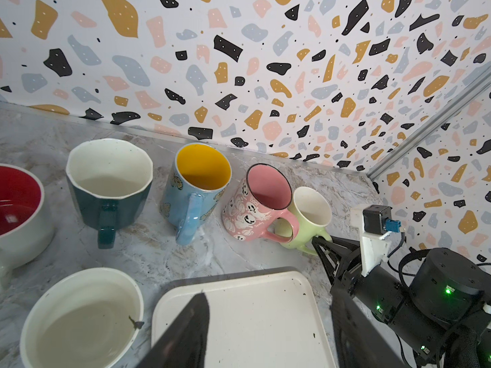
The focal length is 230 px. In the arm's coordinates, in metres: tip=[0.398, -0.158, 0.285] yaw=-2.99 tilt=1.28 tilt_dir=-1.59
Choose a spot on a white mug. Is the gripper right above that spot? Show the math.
White mug: at (82, 317)
Where the gripper would land: below the picture
Offset right in the picture ≈ -0.099 m
Offset up in the picture ≈ 0.047 m
Picture right, in the arm's axes = (cos(yaw), sin(yaw)) = (cos(-2.99), sin(-2.99)) = (-0.989, -0.151)
Picture up, in the arm's axes = (-sin(yaw), cos(yaw)) = (0.151, -0.989)
Move = offset right × picture right + offset up × picture up = -0.099 × (-0.989, -0.151) + 0.047 × (0.151, -0.989) = (0.105, -0.032) m
Goal = tip + move = (0.398, -0.158) + (0.105, -0.032) = (0.503, -0.190) m
Length of the move = √(0.105² + (-0.032)²) = 0.110 m
Lined up (within 0.02 m)? 0.110 ≥ 0.02, so no
